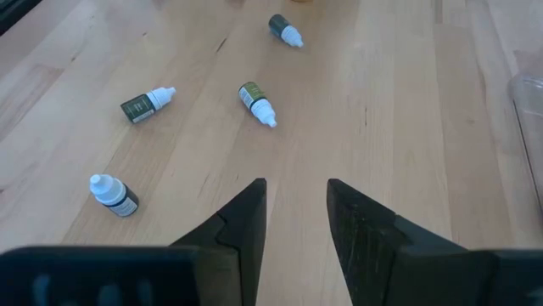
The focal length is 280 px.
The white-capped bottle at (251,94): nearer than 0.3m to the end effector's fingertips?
yes
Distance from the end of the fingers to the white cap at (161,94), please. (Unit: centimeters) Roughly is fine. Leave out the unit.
19
